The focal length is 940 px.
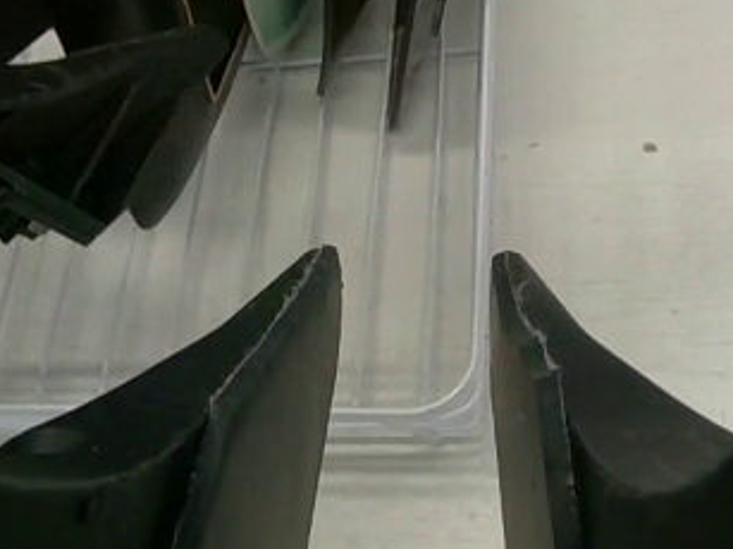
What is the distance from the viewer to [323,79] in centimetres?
44.9

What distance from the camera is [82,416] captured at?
8.7 centimetres

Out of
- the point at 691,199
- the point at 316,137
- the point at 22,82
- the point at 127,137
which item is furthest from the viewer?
the point at 316,137

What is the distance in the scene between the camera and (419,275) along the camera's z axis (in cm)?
44.0

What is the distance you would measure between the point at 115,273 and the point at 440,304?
16.8 cm

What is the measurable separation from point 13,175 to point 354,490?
199 mm

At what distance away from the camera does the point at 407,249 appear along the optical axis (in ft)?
1.463

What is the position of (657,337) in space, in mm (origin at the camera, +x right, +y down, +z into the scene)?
(126, 27, 400)

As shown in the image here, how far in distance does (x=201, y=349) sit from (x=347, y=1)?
0.322m

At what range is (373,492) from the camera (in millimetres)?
411

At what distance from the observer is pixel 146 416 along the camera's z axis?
0.085m

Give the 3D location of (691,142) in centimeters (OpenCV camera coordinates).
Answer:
(15.3, -6.2, 42.6)

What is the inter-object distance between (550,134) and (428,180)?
64 mm

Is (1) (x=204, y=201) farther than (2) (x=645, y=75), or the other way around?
(1) (x=204, y=201)

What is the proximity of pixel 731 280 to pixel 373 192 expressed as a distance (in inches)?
6.79

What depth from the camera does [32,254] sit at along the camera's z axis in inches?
19.75

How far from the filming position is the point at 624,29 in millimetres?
457

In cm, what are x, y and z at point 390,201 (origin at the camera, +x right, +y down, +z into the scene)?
(1.2, -3.6, 45.8)

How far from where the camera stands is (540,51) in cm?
46.5

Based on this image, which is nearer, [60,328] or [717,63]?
[717,63]

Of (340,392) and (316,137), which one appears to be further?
(316,137)

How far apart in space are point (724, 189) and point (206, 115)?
0.789ft

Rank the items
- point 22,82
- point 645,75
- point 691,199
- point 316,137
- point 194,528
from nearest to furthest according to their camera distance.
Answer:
point 194,528, point 22,82, point 691,199, point 645,75, point 316,137
